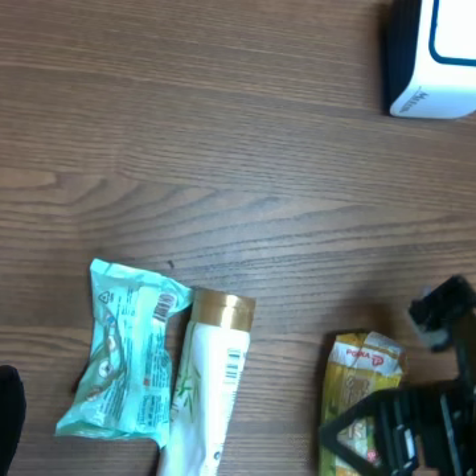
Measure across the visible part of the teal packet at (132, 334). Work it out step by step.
Real size ≈ 12.2 cm
Endpoints: (110, 437), (146, 272)
Size in the image = √((146 − 110)² + (437 − 272)²) = 169 px
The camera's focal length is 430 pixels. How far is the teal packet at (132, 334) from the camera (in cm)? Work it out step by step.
Distance = focal length × real size ÷ size in the image = 430 × 12.2 ÷ 169 = 31.0 cm
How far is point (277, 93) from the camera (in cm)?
38.9
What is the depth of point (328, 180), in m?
0.390
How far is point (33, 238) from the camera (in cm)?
33.5
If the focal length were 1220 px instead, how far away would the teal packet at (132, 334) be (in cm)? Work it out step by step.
Distance = focal length × real size ÷ size in the image = 1220 × 12.2 ÷ 169 = 88.1 cm
